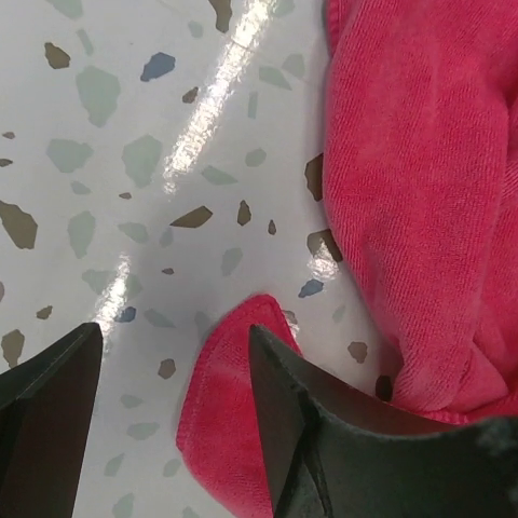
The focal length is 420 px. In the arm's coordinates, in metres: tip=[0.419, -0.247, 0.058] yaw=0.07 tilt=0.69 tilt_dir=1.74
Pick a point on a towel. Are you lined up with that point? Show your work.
Towel: pixel (217, 439)
Going straight down, the gripper lands at: (185, 300)
Gap right in the image: about 0.016 m
Gap up in the image: about -0.062 m
Image right, in the arm's axes = (cos(yaw), sin(yaw)) = (cos(0.07), sin(0.07)) = (0.998, 0.070)
Image up, in the arm's axes = (-sin(yaw), cos(yaw)) = (-0.070, 0.998)
Move = gap right * image right + gap up * image up = 0.016 * (0.998, 0.070) + (-0.062) * (-0.070, 0.998) = (0.020, -0.061) m
Goal = tip + move = (0.419, -0.247) + (0.020, -0.061) = (0.439, -0.308) m
Length of the move = sqrt(0.020^2 + (-0.061)^2) = 0.064 m
Lined up (within 0.02 m)? 0.064 >= 0.02, so no
